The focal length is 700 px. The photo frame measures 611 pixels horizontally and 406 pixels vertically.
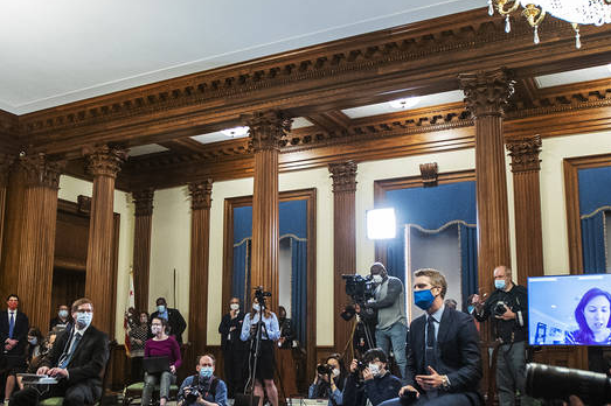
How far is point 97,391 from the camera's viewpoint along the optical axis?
18.3 ft

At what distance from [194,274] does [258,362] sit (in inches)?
175

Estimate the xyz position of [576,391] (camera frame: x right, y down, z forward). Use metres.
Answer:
(0.59, 0.41, 1.51)

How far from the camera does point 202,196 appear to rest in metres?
12.4

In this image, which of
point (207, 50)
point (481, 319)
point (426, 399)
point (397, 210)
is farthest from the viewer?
point (397, 210)

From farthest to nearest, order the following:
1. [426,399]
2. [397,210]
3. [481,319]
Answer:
[397,210], [481,319], [426,399]

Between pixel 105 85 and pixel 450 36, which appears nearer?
pixel 450 36

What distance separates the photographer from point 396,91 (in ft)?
27.4

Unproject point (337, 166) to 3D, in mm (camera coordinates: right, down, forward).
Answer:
(502, -572, 11105)

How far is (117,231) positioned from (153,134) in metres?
3.65

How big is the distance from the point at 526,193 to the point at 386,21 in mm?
3314

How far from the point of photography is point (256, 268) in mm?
8556

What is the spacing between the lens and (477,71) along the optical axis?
7773 mm

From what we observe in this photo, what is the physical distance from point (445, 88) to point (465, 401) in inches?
196

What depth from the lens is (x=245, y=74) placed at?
8.98m

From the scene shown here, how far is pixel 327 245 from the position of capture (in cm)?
1102

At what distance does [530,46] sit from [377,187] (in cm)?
383

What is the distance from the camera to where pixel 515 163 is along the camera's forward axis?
385 inches

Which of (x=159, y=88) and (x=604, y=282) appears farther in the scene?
(x=159, y=88)

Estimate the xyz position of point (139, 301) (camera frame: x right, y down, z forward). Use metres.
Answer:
(-3.02, 1.81, 12.55)

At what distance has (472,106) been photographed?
7.75m

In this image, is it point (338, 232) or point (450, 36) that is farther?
point (338, 232)

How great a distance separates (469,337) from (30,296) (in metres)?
7.98
